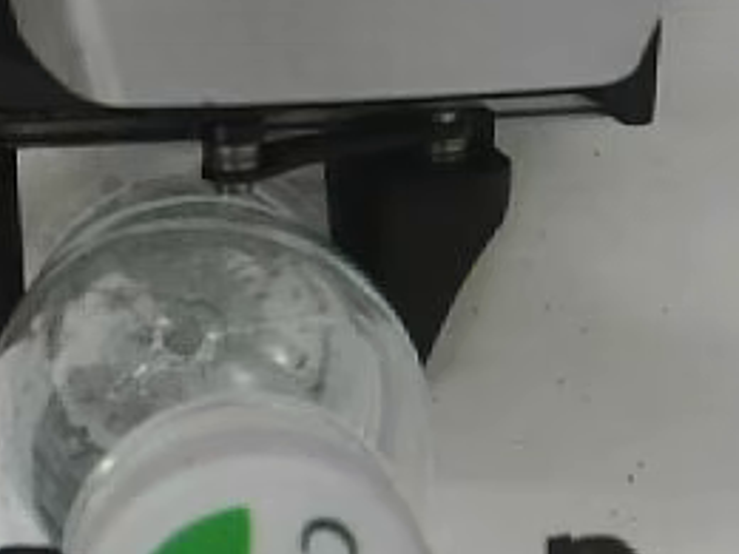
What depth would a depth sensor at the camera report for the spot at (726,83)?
0.292 m
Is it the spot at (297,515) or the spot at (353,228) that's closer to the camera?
the spot at (297,515)
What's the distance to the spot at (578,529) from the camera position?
0.297 m
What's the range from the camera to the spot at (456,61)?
0.146 m
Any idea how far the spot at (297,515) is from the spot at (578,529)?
0.200 m
